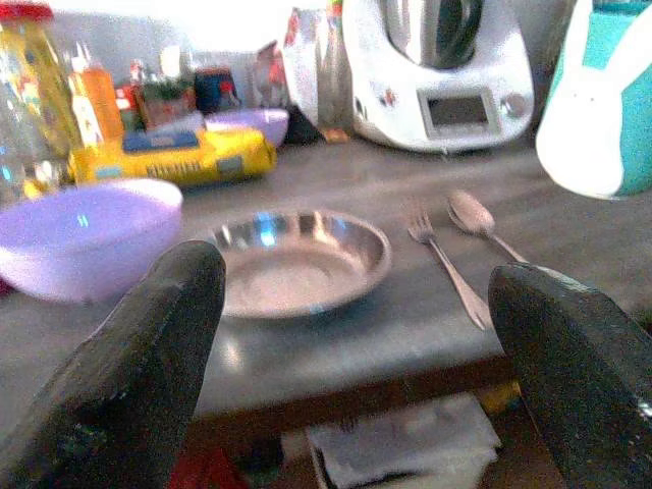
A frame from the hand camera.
1. Give the depth of the spoon seen at 475,217 relative to the camera. Give it in cm.
38.6 centimeters
2. In three-dimensional space, how far apart are the steel dish seen at 294,261 and the spoon seen at 475,217 (cm)?
17.8 centimeters
3. Report the depth value at the surface at 88,345. Give it in cm.
6.2 centimeters
